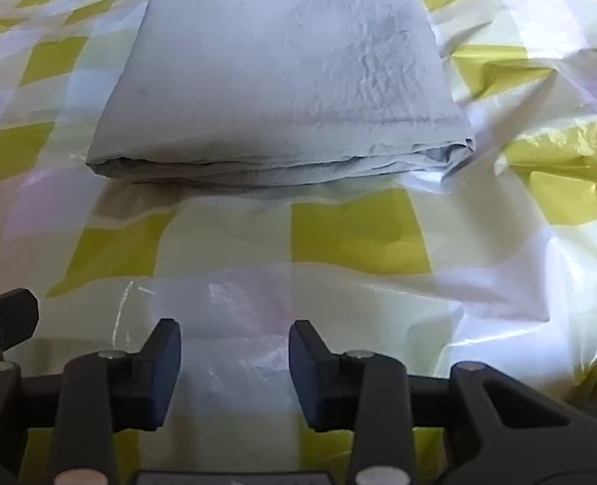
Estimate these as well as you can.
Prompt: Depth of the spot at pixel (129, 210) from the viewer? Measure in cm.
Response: 26.3

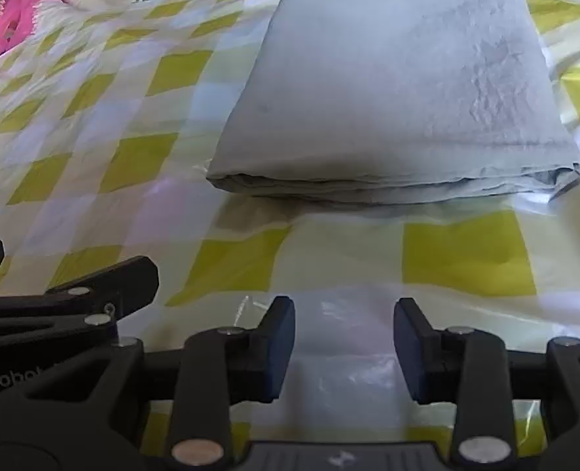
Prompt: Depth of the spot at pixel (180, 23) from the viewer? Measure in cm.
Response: 55.1

